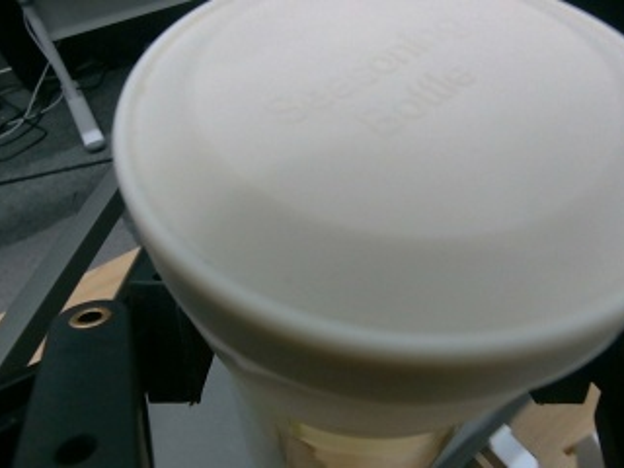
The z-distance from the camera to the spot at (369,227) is 5.7 centimetres.
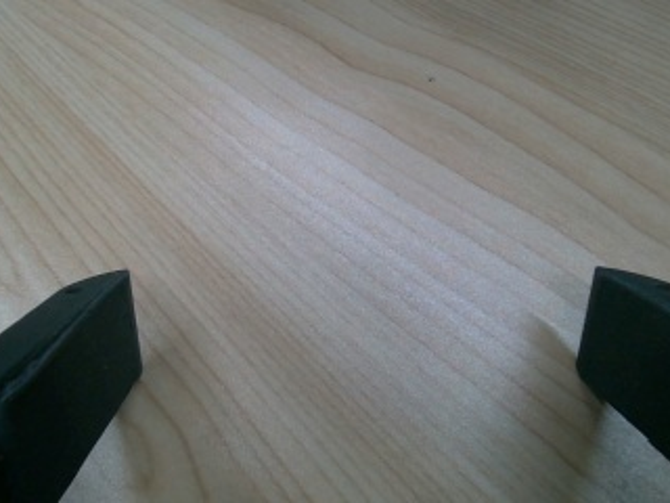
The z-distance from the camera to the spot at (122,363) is 7.3 centimetres.
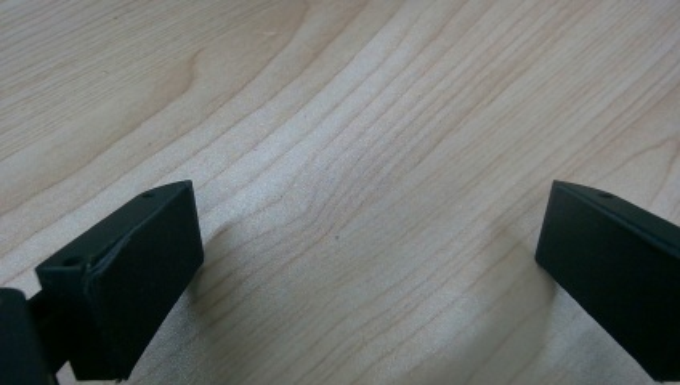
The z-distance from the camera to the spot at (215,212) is 11.2 centimetres.
